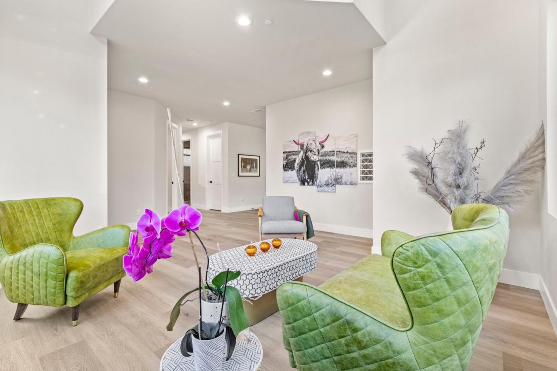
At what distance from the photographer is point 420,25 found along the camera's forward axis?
9.82 feet

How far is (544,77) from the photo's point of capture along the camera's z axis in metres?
2.17

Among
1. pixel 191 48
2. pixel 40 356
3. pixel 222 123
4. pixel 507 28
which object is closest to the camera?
pixel 40 356

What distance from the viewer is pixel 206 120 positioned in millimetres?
7336

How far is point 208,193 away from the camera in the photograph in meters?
8.24

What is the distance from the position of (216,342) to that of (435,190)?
2717 mm

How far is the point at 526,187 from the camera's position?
2.36m

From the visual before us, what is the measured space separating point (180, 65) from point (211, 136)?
14.4 ft

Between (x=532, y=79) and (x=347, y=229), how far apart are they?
10.3ft

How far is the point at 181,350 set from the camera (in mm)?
873

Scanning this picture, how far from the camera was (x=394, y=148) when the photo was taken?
10.5 feet

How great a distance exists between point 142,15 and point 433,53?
3178mm

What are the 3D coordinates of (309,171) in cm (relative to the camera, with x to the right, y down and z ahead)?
(63, -28, 524)

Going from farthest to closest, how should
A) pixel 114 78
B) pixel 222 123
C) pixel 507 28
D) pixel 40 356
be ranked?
pixel 222 123 → pixel 114 78 → pixel 507 28 → pixel 40 356

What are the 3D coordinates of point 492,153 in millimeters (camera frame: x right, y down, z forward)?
(2171, -329, 2611)

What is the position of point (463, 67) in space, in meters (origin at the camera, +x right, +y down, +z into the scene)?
(1.97, -1.25, 2.74)

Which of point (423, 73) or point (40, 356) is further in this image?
point (423, 73)

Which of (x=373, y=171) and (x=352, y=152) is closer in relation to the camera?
(x=373, y=171)

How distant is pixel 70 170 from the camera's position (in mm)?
2852

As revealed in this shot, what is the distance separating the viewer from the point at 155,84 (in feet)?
15.0

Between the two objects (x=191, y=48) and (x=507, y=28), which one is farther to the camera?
(x=191, y=48)

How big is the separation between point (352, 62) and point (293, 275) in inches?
126

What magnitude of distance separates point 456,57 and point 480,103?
0.58m
